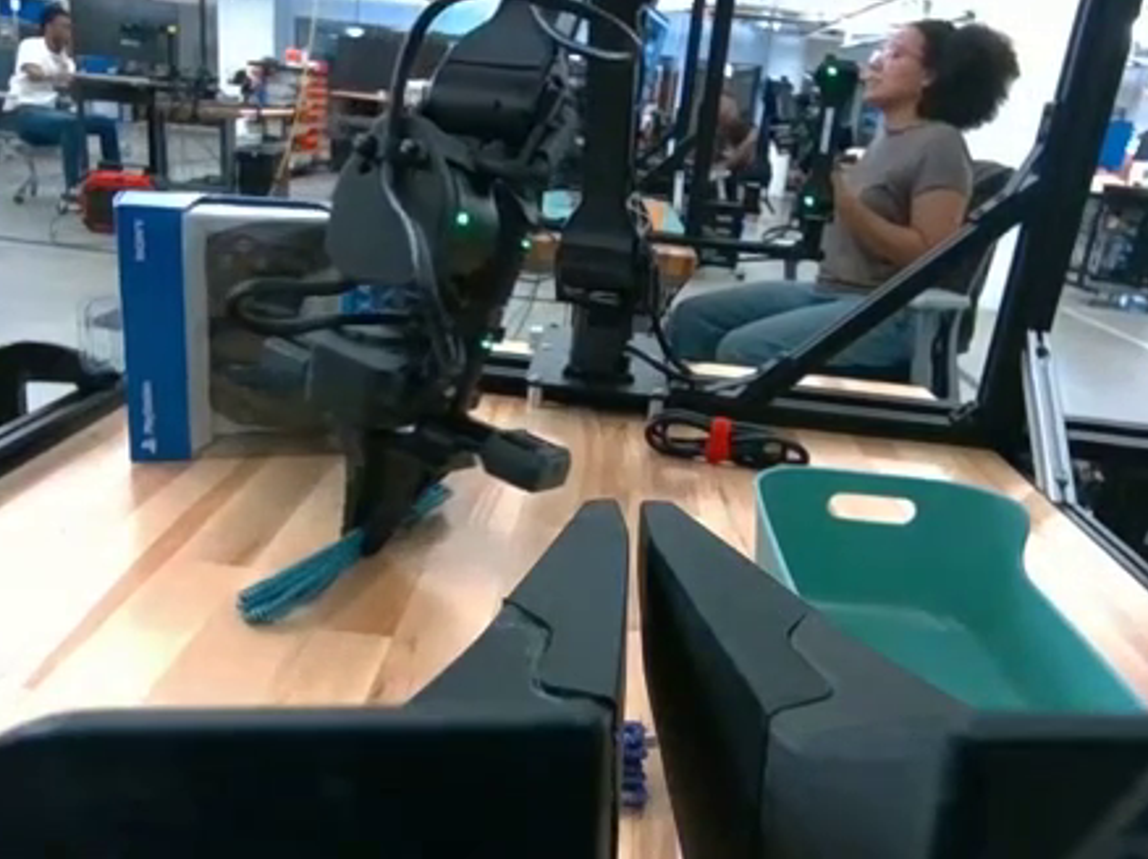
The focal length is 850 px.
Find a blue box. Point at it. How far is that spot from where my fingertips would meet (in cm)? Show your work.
Where the fingertips would meet: pixel (653, 544), depth ≈ 11.0 cm
Blue box: pixel (210, 381), depth ≈ 55.9 cm
Ahead = object depth − fingertip depth = 55.9 − 11.0 = 44.9 cm
Right of the fingertips ≈ -25.0 cm
Down from the fingertips ≈ -2.9 cm
Total distance = √(ahead² + right² + down²) = √(44.9² + (-25.0)² + (-2.9)²) = 51.5 cm
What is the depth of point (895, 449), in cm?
70.6
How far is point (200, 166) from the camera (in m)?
4.711
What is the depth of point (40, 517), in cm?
46.7
